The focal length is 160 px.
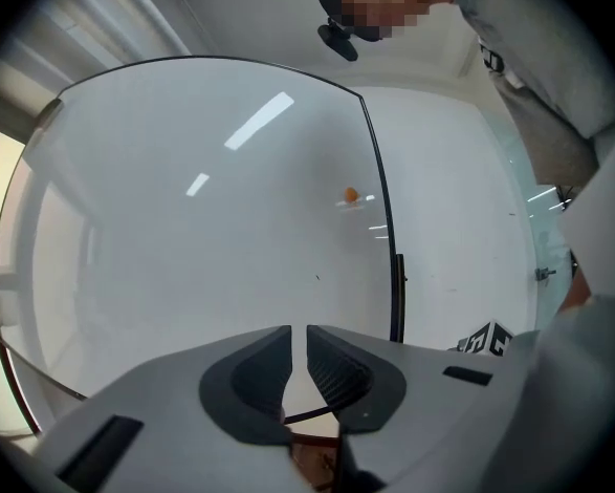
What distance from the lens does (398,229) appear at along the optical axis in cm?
36.8

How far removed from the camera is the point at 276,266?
0.836ft

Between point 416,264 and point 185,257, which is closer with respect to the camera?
point 185,257

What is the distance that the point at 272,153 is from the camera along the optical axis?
0.880ft

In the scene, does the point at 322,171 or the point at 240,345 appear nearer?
the point at 240,345

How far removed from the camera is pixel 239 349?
66mm

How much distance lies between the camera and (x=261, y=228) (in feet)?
0.822

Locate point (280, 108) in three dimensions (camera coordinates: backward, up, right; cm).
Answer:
(-28.3, 30.8, -5.9)

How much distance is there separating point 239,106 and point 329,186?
25.8cm

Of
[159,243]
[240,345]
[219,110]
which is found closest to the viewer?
[240,345]

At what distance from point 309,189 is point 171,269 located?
272 mm

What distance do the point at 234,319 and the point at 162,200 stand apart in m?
0.222

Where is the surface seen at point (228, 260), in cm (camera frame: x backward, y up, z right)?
(-22.7, -2.2, -12.1)

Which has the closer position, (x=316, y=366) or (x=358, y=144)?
(x=316, y=366)

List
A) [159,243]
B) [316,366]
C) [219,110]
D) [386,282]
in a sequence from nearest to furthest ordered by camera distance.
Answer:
[316,366] → [159,243] → [219,110] → [386,282]

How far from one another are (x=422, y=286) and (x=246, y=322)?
447 mm

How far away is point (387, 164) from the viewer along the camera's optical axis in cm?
37.9

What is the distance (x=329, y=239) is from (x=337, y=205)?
0.075 metres

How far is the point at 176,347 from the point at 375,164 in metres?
0.577

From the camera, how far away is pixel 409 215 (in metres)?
0.376

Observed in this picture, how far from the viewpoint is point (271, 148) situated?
0.881 feet

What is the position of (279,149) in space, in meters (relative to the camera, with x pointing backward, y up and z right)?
(-0.274, 0.187, -0.054)

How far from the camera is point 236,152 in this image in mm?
243
